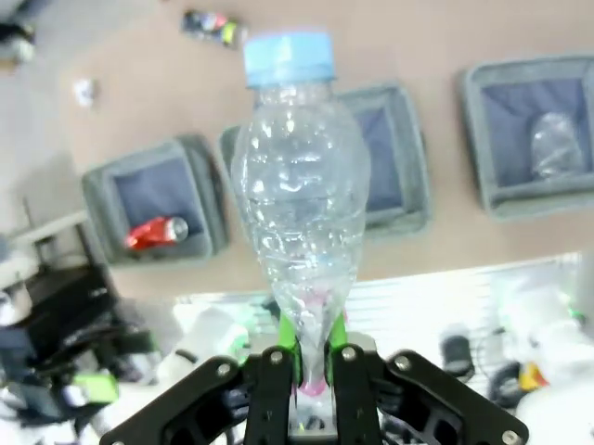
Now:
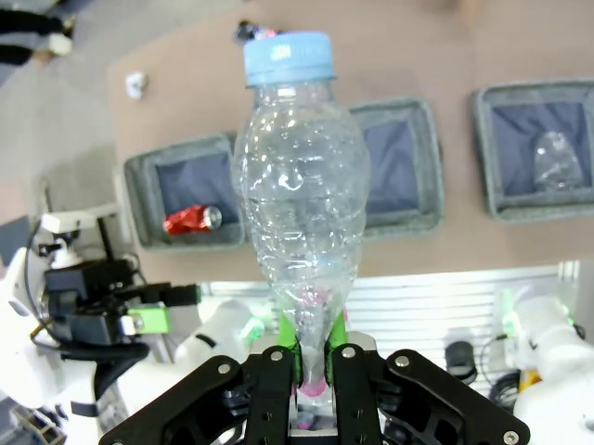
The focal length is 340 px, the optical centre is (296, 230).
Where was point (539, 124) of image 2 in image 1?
[535, 105]
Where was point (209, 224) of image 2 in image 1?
[174, 237]
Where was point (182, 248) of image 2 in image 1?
[150, 264]
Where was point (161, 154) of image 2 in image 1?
[119, 164]
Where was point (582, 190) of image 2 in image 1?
[584, 176]
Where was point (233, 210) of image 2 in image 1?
[197, 220]
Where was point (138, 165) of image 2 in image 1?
[96, 178]
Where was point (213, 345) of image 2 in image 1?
[194, 360]
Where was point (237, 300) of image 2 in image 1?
[216, 308]
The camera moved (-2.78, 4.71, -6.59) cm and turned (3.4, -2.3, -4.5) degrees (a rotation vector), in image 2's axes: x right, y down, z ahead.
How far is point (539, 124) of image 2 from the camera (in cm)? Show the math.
Same point in image 1: (535, 105)
Lens distortion: too large to triangulate
Depth ≈ 47.4 cm
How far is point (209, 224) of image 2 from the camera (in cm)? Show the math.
Same point in image 1: (174, 237)
Lens distortion: too large to triangulate
Depth ≈ 68.6 cm
